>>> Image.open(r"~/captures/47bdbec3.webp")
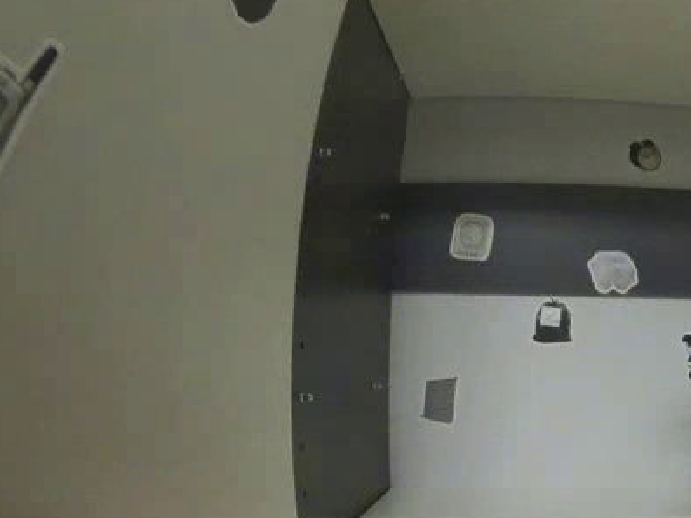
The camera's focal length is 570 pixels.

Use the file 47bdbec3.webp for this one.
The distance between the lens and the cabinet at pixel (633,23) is 374mm.
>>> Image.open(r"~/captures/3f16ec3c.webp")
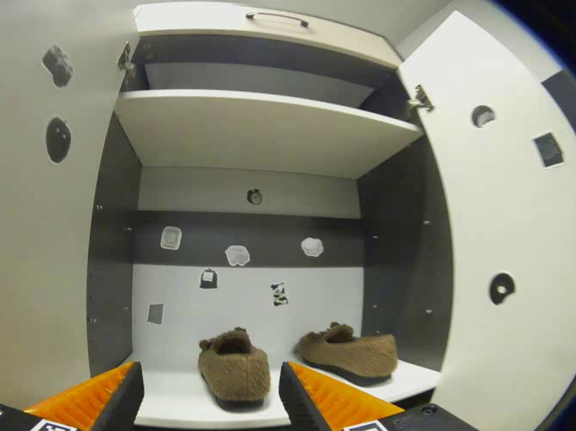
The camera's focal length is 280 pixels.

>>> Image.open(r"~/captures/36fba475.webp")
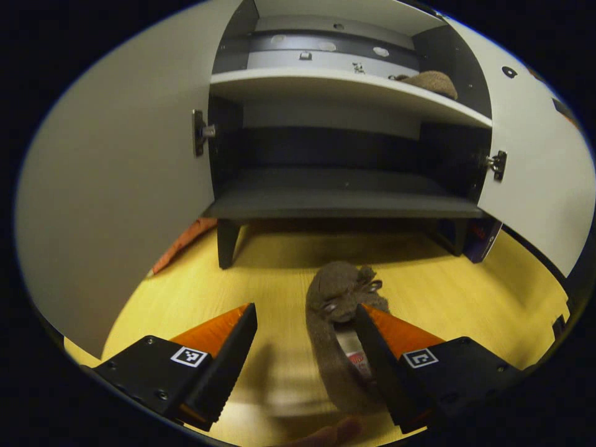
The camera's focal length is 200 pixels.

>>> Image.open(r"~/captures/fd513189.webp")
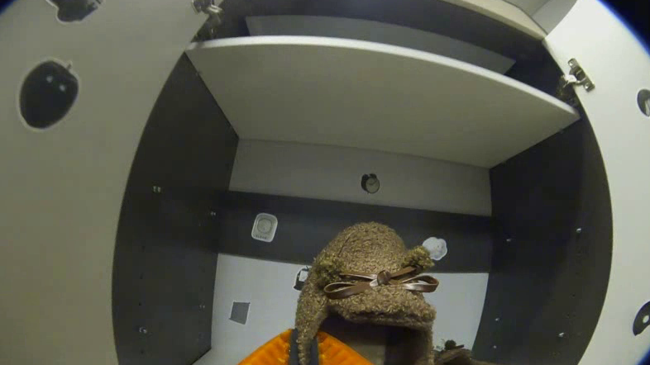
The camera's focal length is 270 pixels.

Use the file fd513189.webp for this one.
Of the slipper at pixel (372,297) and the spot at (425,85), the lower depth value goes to the slipper at pixel (372,297).
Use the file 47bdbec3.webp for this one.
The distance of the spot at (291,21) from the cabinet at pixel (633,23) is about 298mm.
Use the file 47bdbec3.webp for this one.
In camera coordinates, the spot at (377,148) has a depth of 460mm.
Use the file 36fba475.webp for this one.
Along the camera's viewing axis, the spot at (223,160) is 303mm out.
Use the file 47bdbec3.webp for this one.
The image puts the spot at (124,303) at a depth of 148mm.
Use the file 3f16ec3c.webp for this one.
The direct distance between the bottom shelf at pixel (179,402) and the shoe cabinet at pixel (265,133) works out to 474mm.
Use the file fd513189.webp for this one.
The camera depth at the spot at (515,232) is 352mm.
